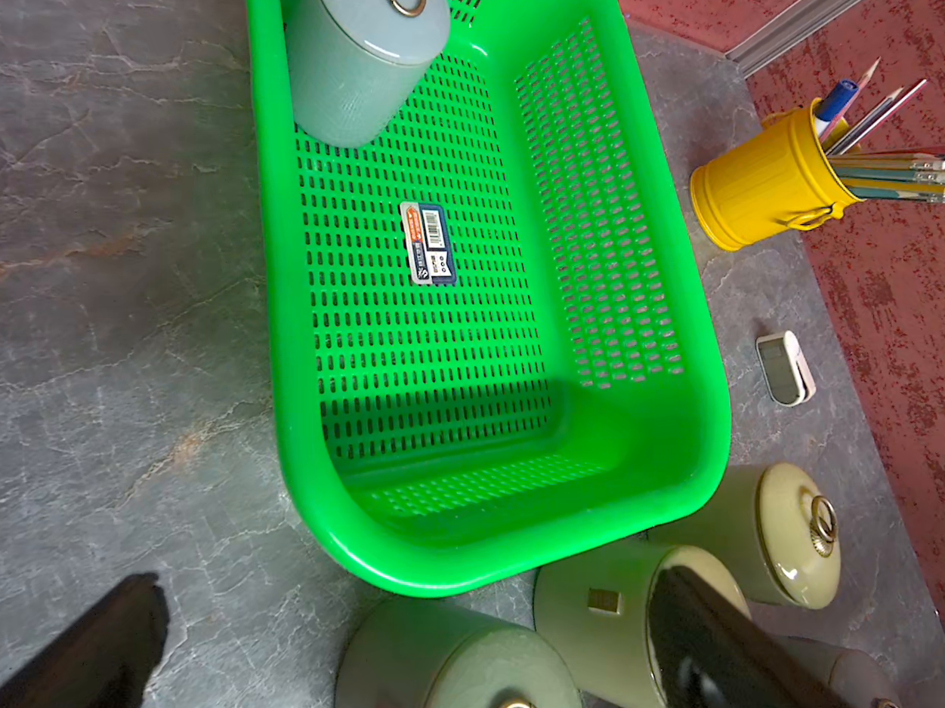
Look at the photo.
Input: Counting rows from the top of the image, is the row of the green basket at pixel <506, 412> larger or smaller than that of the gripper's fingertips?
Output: smaller
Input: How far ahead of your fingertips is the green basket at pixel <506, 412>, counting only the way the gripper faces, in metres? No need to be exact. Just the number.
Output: 0.21
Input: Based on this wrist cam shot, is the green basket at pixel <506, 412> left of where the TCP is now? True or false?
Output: false
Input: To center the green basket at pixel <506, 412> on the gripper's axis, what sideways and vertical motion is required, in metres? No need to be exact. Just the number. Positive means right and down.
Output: [0.07, 0.12]
